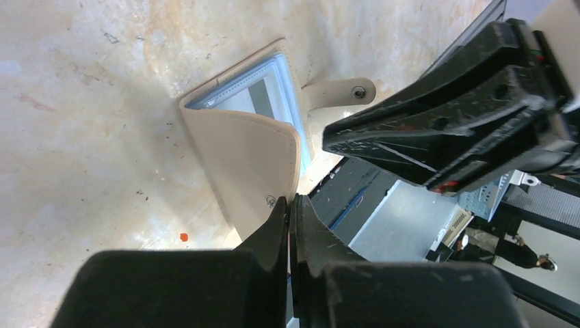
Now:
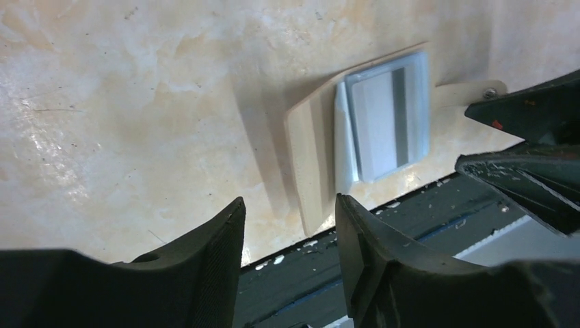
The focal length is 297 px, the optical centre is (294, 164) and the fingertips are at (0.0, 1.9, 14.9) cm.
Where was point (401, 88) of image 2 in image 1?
[266, 106]
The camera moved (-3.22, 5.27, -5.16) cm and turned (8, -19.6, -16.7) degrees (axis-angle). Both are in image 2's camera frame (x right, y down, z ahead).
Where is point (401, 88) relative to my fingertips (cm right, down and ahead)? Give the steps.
Same point in image 1: (266, 106)
Lens distortion: small
Without the rotation = (266, 106) rotated by (-8, 19.6, 16.7) degrees = (380, 156)
Shift in y = 156 − 88 = 68 px
Pixels from centre = 156 − 164 = -8 px
Depth = (focal length × move down − pixels from centre × move ahead) / shift = (297 × 5.27 − (-8) × (-5.16)) / 68 = (1565.19 − 41.28) / 68 = 1523.91 / 68 = 22.4 cm
Right of the camera = (x − centre x) × depth / focal length = (401 − 294) × 22.4 / 297 = 8.1 cm
Down from the camera = (y − centre y) × depth / focal length = (88 − 164) × 22.4 / 297 = -5.7 cm
Offset = (right, down, depth) − fingertips = (8.1, -5.7, 22.4) − (0.0, 1.9, 14.9) = (8.1, -7.6, 7.5) cm
Is that point where the fingertips would close? no
